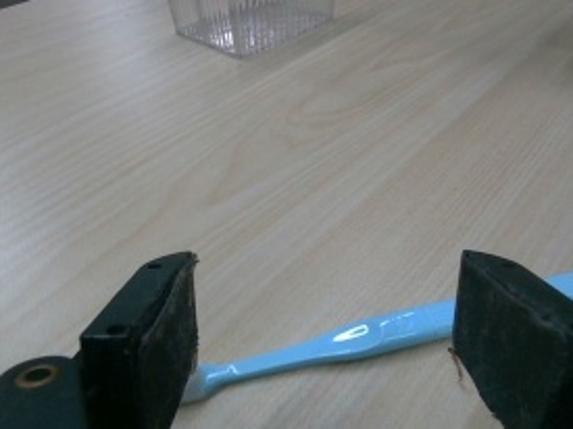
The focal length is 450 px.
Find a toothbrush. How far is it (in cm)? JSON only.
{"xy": [396, 330], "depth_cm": 14.9}
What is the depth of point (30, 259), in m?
0.182
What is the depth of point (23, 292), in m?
0.171
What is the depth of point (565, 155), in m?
0.221
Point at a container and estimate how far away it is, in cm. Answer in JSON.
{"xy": [244, 26], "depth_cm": 28.8}
